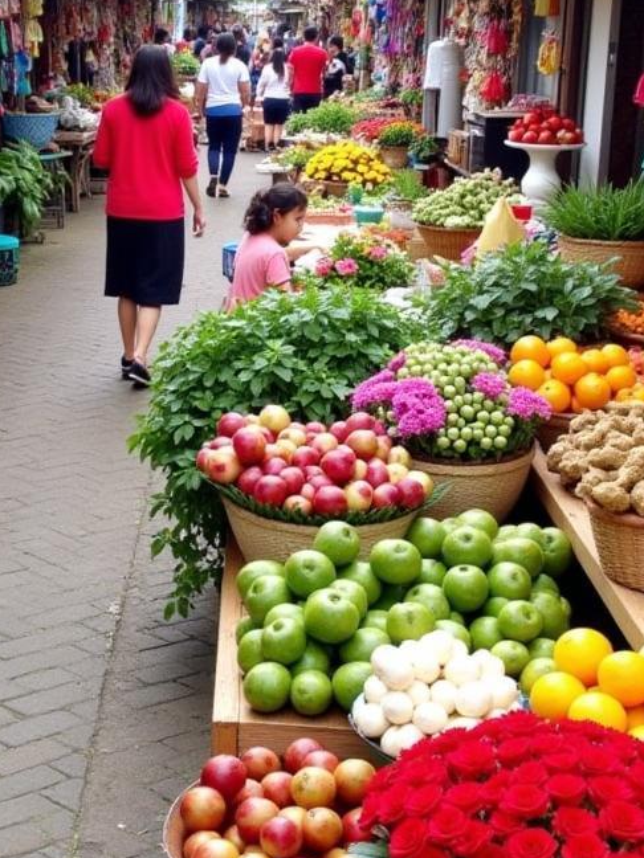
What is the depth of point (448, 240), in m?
8.289
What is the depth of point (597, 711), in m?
3.025
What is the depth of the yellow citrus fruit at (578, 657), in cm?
326.4
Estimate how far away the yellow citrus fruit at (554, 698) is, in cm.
315.6
